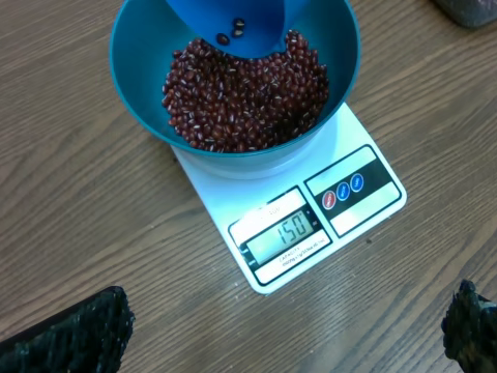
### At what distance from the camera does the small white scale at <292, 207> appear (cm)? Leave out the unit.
27.9

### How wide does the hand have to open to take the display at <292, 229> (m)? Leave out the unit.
0.021

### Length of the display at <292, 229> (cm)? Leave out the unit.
5.3

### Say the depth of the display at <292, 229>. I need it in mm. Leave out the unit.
275

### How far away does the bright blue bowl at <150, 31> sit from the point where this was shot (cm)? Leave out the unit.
25.3

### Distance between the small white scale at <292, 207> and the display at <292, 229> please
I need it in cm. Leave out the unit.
1.8

